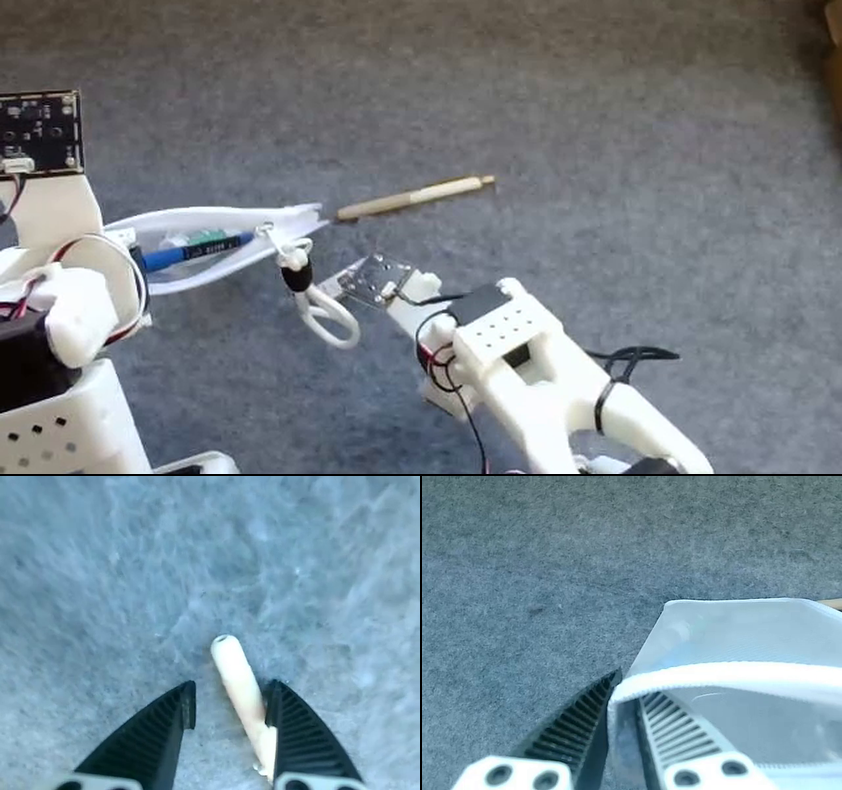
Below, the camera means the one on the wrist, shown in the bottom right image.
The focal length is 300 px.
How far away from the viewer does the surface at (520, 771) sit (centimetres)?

approximately 7.2 cm

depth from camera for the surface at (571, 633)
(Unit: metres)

approximately 0.275 m

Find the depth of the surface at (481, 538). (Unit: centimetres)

approximately 30.2 cm

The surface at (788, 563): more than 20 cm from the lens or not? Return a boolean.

true

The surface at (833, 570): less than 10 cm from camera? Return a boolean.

false

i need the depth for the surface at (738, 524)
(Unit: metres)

approximately 0.284 m

